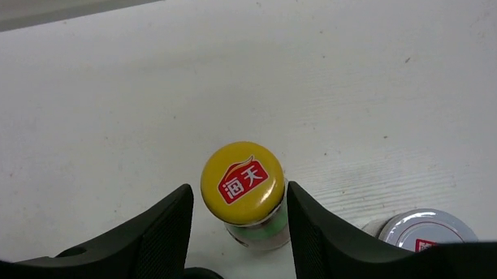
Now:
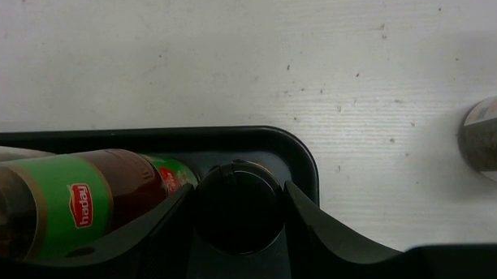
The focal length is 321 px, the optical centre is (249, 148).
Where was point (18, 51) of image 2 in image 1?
[4, 216]
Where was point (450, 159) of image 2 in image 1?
hidden
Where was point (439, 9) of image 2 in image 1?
[324, 153]
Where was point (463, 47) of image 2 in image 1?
[346, 181]
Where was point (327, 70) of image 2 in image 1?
hidden
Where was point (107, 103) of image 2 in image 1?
hidden
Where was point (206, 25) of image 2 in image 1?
[149, 183]
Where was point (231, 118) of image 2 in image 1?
hidden
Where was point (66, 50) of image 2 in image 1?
[41, 212]
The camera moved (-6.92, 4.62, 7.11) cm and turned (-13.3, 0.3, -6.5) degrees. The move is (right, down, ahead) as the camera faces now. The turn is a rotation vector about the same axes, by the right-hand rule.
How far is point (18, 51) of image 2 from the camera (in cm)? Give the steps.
Match in image 1: (4, 216)
Lens distortion: small
Without the rotation = (4, 216) rotated by (13.3, -0.3, 6.5) degrees = (2, 113)
Disparity in y = 113 − 51 = 62 px
Pixels from centre = 113 − 148 = -35 px
Depth = (focal length × move down − pixels from centre × move ahead) / disparity = (321 × 4.62 − (-35) × 7.11) / 62 = (1483.02 − (-248.85)) / 62 = 1731.87 / 62 = 27.9 cm
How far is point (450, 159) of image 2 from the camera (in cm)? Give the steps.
Match in image 1: hidden, so can't triangulate
Depth ≈ 23.1 cm
